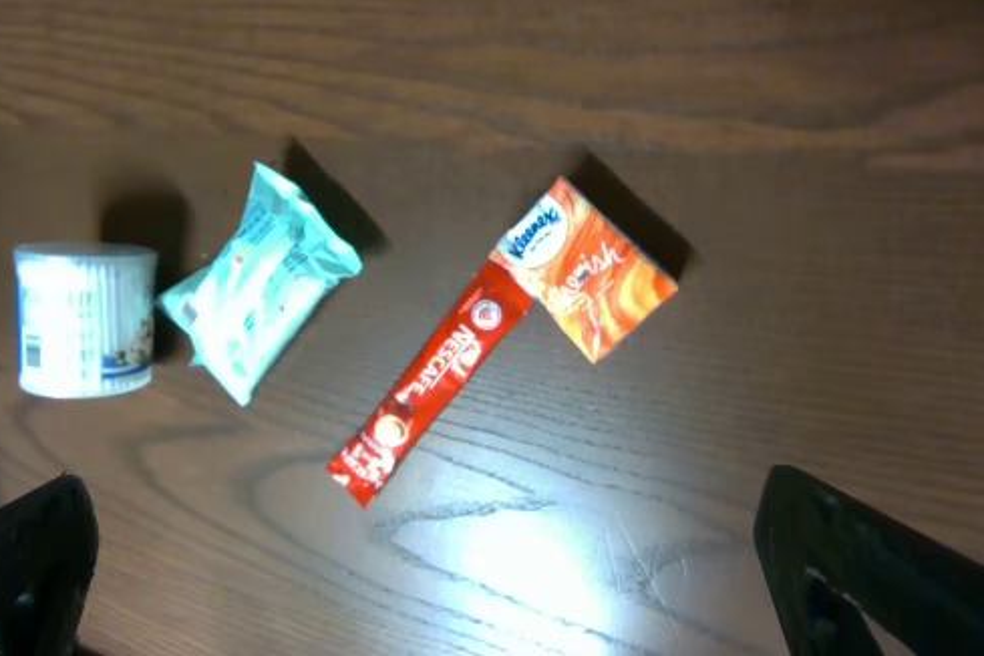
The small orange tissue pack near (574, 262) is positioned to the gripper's right.
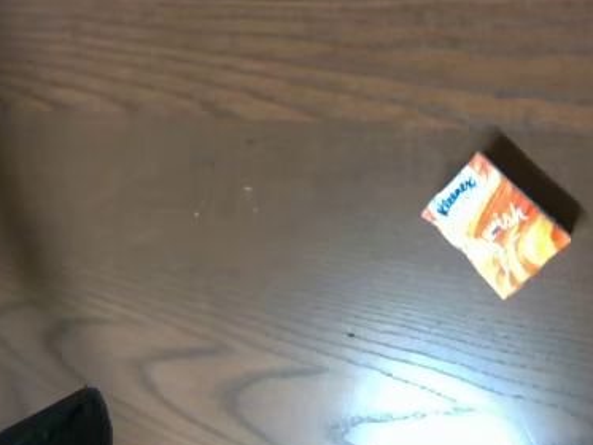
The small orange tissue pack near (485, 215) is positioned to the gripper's right.
